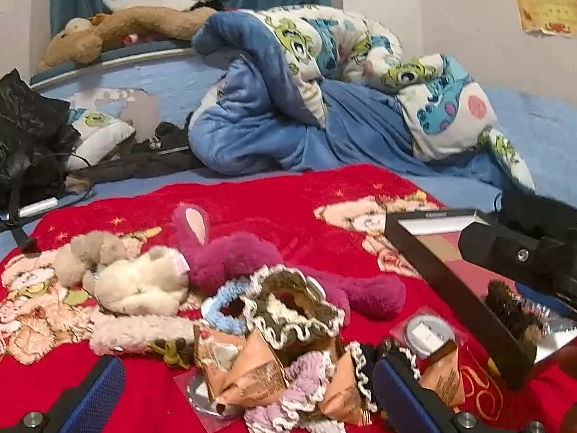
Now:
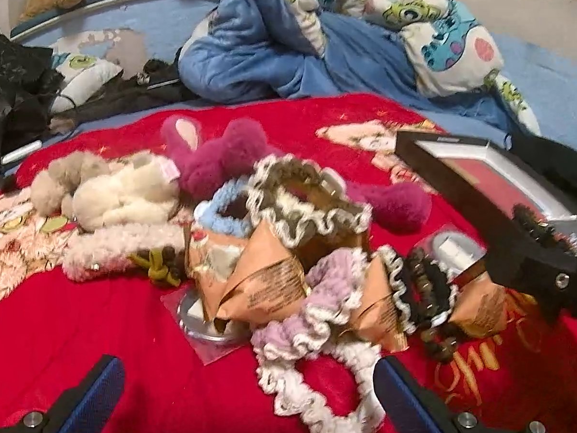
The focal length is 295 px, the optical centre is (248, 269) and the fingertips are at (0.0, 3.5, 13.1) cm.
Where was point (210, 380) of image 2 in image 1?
out of view
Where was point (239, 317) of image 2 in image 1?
[234, 403]
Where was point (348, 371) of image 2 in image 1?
out of view
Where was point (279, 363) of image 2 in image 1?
out of view
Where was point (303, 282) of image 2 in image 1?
[284, 377]
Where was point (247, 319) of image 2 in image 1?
[241, 404]
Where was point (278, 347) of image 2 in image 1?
[262, 425]
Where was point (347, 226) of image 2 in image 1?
[322, 332]
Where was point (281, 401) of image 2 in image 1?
out of view
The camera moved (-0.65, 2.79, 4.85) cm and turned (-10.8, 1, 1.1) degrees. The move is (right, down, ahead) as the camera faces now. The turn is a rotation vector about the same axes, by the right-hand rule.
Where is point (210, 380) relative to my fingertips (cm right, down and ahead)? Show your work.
Same point in image 1: out of view, so can't triangulate
Depth ~ 14.6 cm
Right of the camera ~ -2.0 cm
Down from the camera ~ 5.8 cm
From the fingertips = (right, down, depth) - fingertips = (-2.0, 5.8, 14.6) - (0.0, 3.5, 13.1) = (-2.0, 2.3, 1.5) cm
If I closed now, would that point be between the fingertips? no
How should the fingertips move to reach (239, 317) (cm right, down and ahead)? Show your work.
Same point in image 1: (234, 403)
Lens distortion: too large to triangulate
Depth ~ 13.0 cm
Right of the camera = (x - centre x) * depth / focal length = (239 - 248) * 13.0 / 295 = -0.4 cm
Down from the camera = (y - centre y) * depth / focal length = (317 - 269) * 13.0 / 295 = 2.1 cm
From the fingertips = (right, down, depth) - fingertips = (-0.4, 2.1, 13.0) - (0.0, 3.5, 13.1) = (-0.4, -1.4, -0.1) cm
If I closed now, would that point be between the fingertips? maybe
